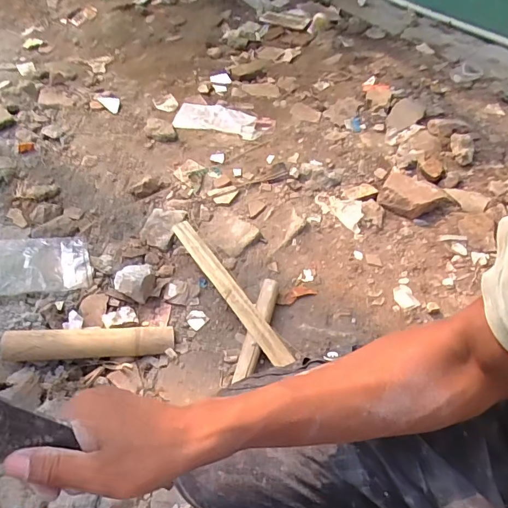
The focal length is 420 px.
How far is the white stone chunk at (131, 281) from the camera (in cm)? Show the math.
Endpoints: (113, 284), (155, 284)
Real size ≈ 8.4 cm
Size in the image = 155 − 113 = 42 px
Depth = focal length × real size ÷ size in the image = 420 × 8.4 ÷ 42 = 84.0 cm
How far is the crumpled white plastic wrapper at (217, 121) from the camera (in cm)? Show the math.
Endpoints: (177, 112), (269, 128)
Real size ≈ 28.4 cm
Size in the image = √((269 − 177)² + (128 − 112)²) = 93 px
Depth = focal length × real size ÷ size in the image = 420 × 28.4 ÷ 93 = 128.3 cm
